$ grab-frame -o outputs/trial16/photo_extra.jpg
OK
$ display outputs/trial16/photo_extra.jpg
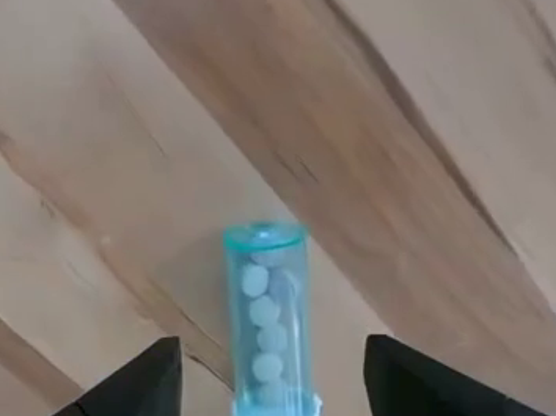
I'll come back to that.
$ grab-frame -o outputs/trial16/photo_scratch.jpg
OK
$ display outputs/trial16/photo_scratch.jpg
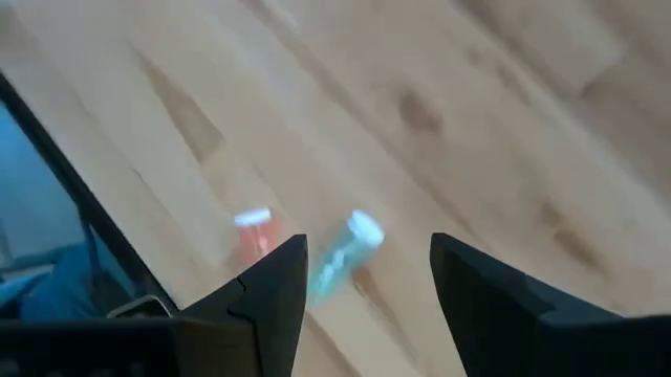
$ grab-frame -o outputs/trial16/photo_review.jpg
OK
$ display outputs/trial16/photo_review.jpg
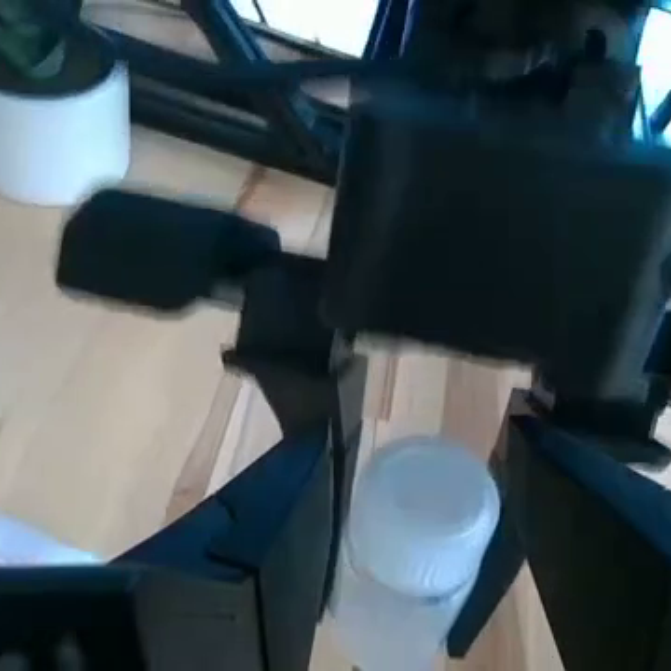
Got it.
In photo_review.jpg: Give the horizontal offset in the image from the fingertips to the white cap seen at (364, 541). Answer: Left: 1.2 cm
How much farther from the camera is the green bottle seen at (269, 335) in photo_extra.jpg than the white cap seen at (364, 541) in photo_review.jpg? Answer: 2.5 cm
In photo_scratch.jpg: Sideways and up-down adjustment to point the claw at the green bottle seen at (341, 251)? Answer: Left: 1.2 cm and down: 7.3 cm
